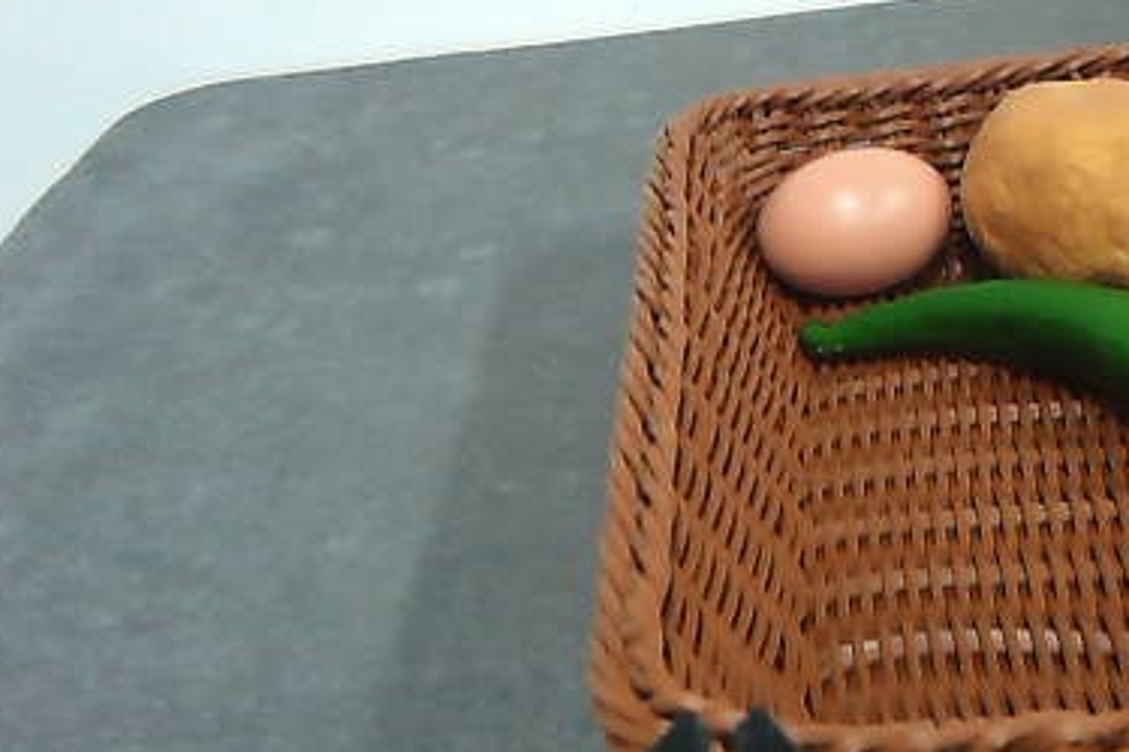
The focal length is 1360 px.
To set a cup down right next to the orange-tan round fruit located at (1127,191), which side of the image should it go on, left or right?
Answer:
Right
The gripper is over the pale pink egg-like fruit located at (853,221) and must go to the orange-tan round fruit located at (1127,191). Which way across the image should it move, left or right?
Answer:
Right
